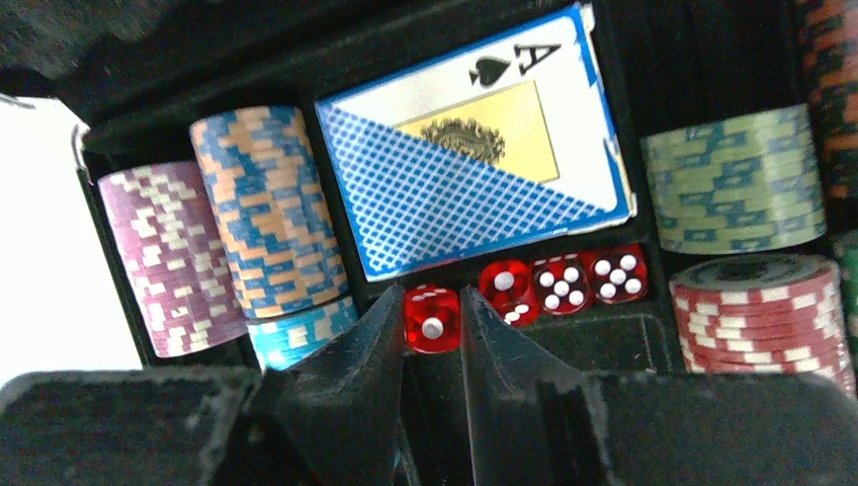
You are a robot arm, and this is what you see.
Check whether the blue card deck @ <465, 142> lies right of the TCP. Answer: yes
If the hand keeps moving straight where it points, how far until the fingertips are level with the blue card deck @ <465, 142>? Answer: 3cm along the approach axis.
